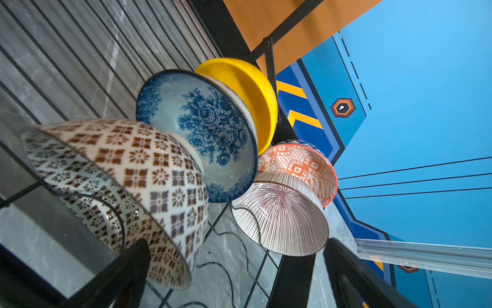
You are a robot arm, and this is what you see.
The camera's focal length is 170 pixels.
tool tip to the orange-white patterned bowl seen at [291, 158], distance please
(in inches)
My estimate: 8.6 in.
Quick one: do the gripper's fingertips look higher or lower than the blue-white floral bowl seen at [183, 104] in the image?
The gripper's fingertips are lower in the image.
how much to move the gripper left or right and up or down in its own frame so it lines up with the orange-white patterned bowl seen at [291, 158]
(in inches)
Move 3.5 in right and 2.2 in down.
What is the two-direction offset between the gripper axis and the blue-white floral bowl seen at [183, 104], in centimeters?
The gripper should go 5.5 cm left and 4.7 cm up.
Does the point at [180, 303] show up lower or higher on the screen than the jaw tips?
In the photo, the point at [180, 303] appears lower than the jaw tips.
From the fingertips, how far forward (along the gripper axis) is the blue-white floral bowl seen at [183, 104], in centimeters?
Roughly 11.4 cm.
